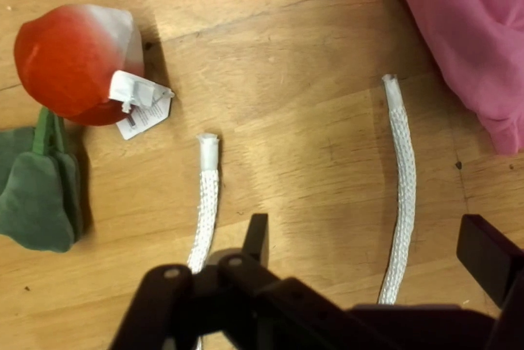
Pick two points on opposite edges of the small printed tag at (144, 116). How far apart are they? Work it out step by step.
True size ~ 4.9 cm
Opposite edges: (119, 130), (171, 102)
Size in pixels = sqrt((171 - 119)**2 + (130 - 102)**2) = 59 px
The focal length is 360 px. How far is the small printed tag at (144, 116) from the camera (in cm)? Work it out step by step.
Depth = focal length * true size / size in pixels = 360 * 4.9 / 59 = 29.9 cm
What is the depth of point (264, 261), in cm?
13.6
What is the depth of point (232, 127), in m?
0.29
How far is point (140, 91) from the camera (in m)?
0.23
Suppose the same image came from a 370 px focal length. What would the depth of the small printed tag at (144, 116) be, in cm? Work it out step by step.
Depth = focal length * true size / size in pixels = 370 * 4.9 / 59 = 30.7 cm
